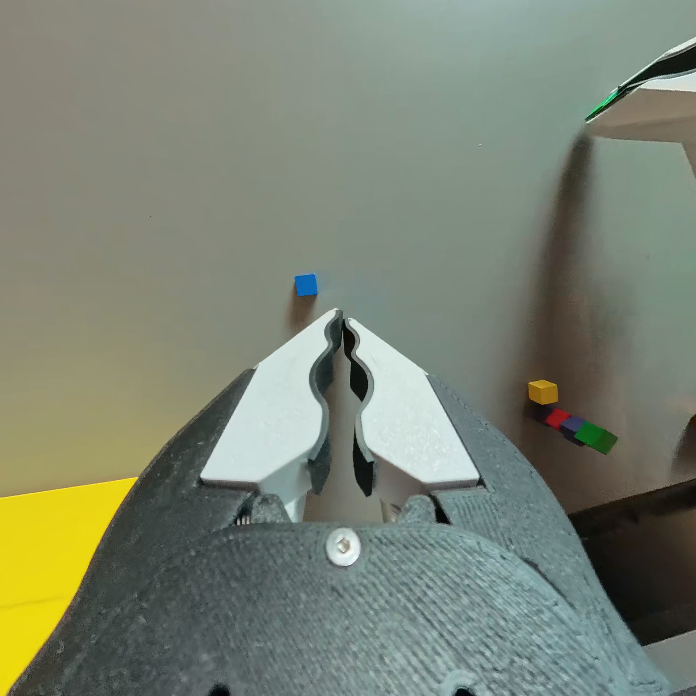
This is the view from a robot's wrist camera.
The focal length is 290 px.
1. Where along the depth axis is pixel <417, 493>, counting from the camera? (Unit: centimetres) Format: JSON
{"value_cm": 6.5}
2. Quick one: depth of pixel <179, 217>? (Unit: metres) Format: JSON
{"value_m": 0.143}
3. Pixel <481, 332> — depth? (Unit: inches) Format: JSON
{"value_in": 6.6}
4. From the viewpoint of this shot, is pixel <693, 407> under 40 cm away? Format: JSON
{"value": true}
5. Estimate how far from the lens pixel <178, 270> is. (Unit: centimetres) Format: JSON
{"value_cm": 14.7}
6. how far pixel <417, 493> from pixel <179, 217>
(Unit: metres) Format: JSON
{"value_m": 0.158}
